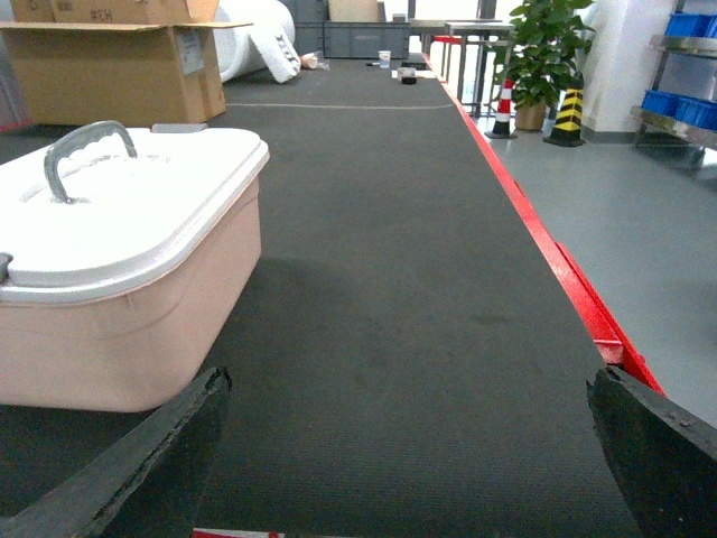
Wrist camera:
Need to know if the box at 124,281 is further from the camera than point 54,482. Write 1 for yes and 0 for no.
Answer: 0
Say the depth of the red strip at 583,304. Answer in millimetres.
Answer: Looks like 507 mm.
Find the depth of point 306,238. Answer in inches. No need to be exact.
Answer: Roughly 26 in from the viewpoint.
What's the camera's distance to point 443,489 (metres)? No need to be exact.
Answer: About 0.32 m from the camera.
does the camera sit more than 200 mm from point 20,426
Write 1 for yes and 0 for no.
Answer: 1
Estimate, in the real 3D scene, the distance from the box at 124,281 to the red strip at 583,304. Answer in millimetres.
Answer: I get 459 mm.
